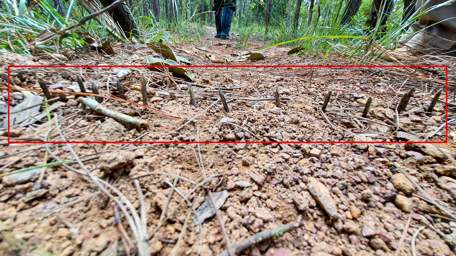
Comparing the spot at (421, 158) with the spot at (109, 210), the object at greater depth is the spot at (421, 158).
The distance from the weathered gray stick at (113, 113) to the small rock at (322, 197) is 27.8cm.
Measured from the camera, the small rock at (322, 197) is 21.8cm away.
